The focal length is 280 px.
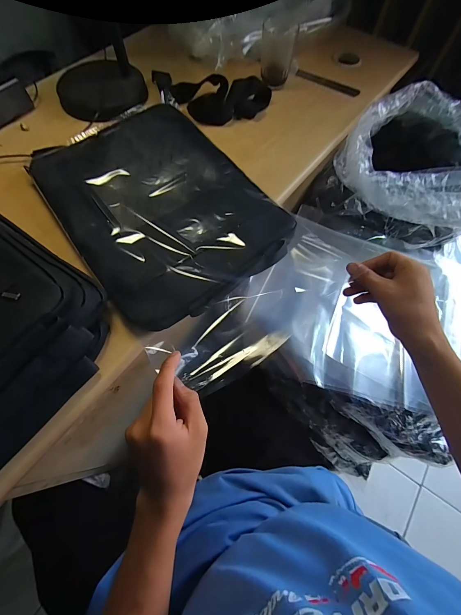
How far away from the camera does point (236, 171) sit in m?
0.46

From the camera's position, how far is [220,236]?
0.39 metres

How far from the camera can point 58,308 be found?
0.922 feet

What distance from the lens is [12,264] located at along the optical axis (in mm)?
298

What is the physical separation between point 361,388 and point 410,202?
35.7cm

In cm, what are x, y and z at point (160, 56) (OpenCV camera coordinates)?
(-16.3, -58.4, 64.8)

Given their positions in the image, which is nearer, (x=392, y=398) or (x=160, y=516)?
(x=160, y=516)

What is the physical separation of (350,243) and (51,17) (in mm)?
1182

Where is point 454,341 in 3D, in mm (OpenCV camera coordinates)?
(415, 63, 517)

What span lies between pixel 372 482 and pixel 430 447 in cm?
65.7

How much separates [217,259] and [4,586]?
1.18 m

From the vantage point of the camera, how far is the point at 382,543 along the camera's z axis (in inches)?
10.07

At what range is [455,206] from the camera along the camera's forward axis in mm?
509

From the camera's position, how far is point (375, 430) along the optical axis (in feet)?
1.62

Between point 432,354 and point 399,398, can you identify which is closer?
point 432,354

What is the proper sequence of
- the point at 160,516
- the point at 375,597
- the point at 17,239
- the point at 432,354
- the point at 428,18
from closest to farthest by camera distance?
the point at 375,597 < the point at 160,516 < the point at 432,354 < the point at 17,239 < the point at 428,18

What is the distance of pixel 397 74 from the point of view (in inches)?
24.08

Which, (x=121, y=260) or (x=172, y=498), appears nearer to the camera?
(x=172, y=498)

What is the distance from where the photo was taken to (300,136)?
1.746 ft

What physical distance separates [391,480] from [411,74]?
1.34m

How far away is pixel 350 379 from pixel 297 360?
0.318 ft

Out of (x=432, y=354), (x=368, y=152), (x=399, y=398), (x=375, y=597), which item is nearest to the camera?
(x=375, y=597)

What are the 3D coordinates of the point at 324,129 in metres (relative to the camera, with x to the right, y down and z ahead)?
(0.183, -0.347, 0.543)
